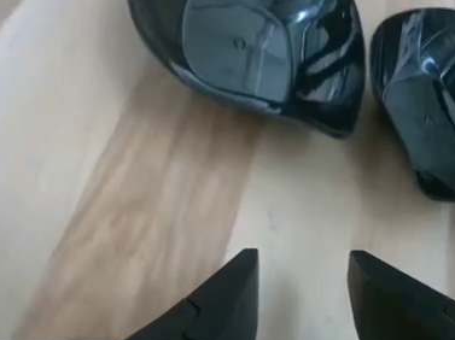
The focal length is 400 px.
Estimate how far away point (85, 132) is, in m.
0.130
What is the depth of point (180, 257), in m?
0.124
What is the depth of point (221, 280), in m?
0.084
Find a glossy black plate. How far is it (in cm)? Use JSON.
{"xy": [257, 39], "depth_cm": 13.8}
